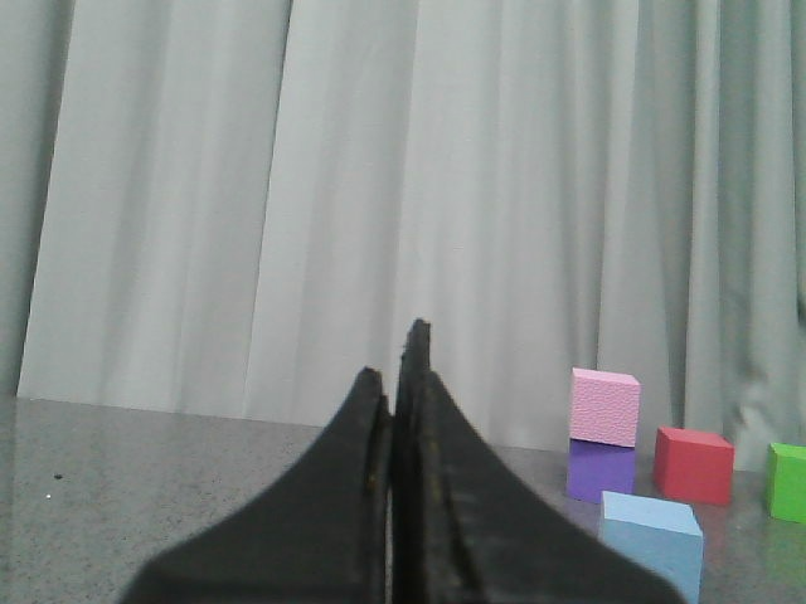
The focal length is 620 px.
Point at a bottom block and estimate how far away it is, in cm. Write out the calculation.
Pixel: (600, 466)
Edges: (569, 470), (634, 474)
Size in the image = sqrt((634 - 569)^2 + (474 - 470)^2) = 65 px
True size: about 6.0 cm
Distance = focal length * true size / size in the image = 620 * 6.0 / 65 = 57.2 cm
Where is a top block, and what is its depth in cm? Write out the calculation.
Pixel: (606, 397)
Edges: (600, 442), (607, 372)
Size in the image = sqrt((607 - 600)^2 + (442 - 372)^2) = 70 px
True size: about 6.8 cm
Distance = focal length * true size / size in the image = 620 * 6.8 / 70 = 60.2 cm
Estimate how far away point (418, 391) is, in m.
0.110
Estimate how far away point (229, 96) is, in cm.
79.5
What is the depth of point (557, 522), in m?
0.070
